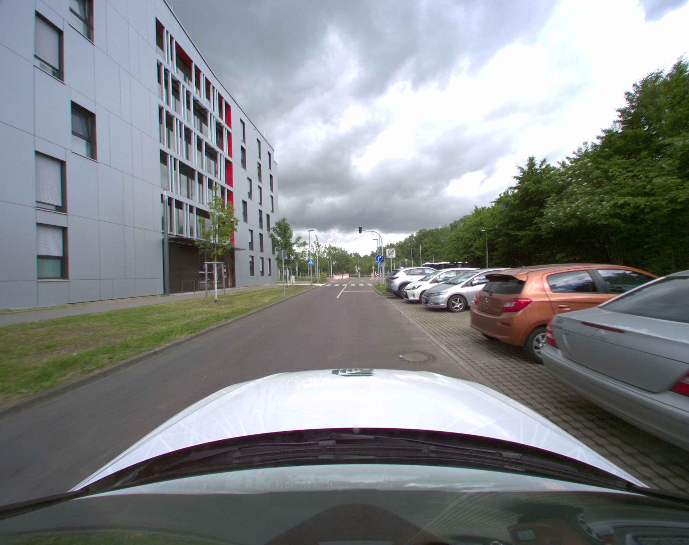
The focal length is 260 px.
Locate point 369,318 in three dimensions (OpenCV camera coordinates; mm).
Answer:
(643, 1528, 8406)

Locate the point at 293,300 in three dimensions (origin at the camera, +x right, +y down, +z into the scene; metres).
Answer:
(-3.22, 1.66, 14.77)

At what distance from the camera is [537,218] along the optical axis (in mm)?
13046

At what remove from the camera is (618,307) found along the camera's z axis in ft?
8.13

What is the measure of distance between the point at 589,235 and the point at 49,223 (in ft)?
77.8

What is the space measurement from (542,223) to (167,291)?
2036 cm

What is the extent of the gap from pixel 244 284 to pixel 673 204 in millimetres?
27764

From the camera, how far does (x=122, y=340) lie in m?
5.35

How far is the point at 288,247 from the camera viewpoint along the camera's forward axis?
23.5 metres

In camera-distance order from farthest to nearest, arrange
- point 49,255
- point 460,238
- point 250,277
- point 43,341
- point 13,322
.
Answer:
point 250,277 > point 460,238 > point 49,255 > point 13,322 > point 43,341

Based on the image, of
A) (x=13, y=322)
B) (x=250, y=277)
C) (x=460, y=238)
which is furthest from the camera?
(x=250, y=277)

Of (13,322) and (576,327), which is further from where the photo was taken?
(13,322)

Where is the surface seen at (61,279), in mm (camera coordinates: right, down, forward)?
(-12274, 373, 10988)

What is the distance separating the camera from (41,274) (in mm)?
10423

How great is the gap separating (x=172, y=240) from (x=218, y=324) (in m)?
12.2

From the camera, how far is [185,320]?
7.63m

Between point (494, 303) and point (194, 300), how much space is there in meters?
12.4

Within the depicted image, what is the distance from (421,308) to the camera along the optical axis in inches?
397

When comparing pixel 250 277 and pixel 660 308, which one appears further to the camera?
pixel 250 277

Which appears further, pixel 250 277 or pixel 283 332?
pixel 250 277

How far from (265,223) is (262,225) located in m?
0.97

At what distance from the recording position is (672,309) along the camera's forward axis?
220cm

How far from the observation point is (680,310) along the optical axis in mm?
2131
